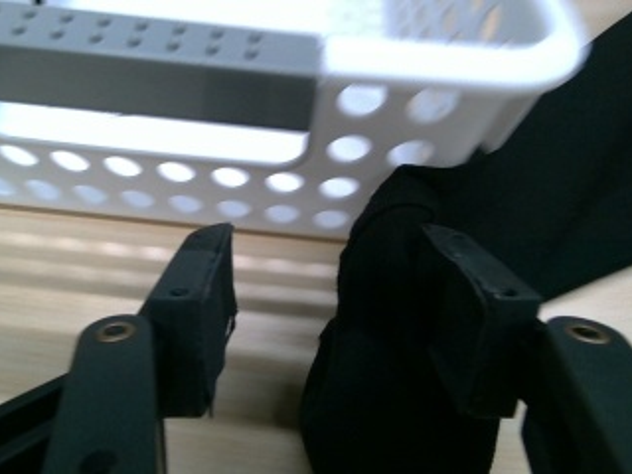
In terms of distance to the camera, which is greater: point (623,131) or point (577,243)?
point (623,131)
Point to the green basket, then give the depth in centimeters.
No green basket in view
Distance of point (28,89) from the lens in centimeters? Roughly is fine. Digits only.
8
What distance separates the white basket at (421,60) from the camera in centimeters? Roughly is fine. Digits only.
7
